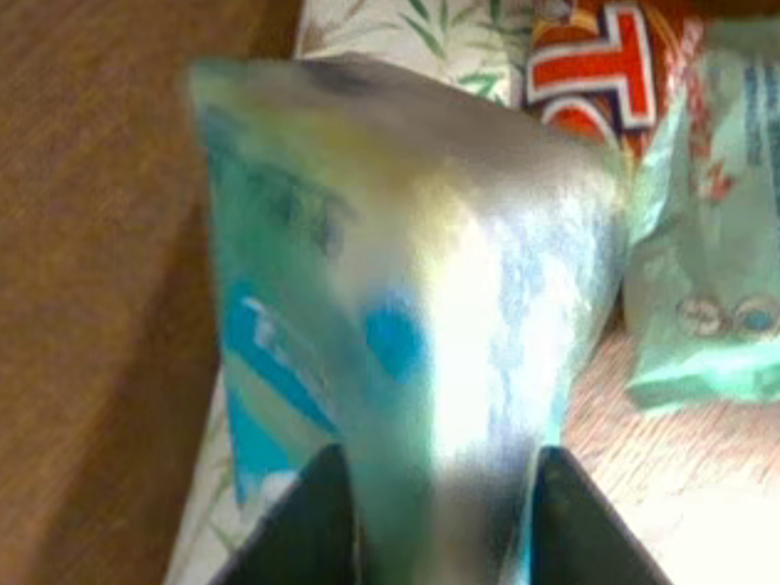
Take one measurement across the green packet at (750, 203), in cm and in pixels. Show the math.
Real span ≈ 10.8 cm
Edge pixels: (746, 20), (755, 399)
Span in the image = sqrt((755 - 746)^2 + (399 - 20)^2) = 379 px
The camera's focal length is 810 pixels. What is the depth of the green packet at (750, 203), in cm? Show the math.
Distance = focal length * real span / span in the image = 810 * 10.8 / 379 = 23.1 cm
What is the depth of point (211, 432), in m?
0.211
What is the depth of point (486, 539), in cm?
8.3
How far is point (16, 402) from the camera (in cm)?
19.8
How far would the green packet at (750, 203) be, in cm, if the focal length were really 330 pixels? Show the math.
Distance = focal length * real span / span in the image = 330 * 10.8 / 379 = 9.4 cm
